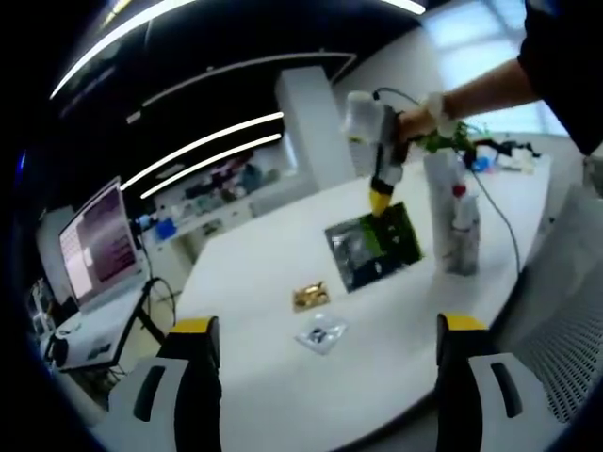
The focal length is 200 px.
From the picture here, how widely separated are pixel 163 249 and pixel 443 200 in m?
2.76

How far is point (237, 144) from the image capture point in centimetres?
420.1

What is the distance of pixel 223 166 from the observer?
4.32 meters

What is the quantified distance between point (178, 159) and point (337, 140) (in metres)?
3.82

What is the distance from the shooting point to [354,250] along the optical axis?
12.89 inches

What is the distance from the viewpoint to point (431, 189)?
23.5cm

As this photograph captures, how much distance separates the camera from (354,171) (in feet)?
10.04

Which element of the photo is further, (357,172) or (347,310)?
(357,172)

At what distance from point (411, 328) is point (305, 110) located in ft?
9.65

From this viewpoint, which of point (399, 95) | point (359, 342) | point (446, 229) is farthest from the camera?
point (399, 95)

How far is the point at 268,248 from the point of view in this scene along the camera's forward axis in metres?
0.63

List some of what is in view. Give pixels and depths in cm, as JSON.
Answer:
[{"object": "green pouch", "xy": [375, 247], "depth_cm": 32.6}]

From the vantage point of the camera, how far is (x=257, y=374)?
207 millimetres

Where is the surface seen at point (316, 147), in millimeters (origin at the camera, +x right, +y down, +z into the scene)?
(-91, -1208, 2690)

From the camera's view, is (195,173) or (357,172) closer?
(357,172)

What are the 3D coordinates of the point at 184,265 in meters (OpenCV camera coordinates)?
(-1.823, 0.439, 2.155)

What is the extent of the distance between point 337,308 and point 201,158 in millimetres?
5036

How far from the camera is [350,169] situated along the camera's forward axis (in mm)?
3013
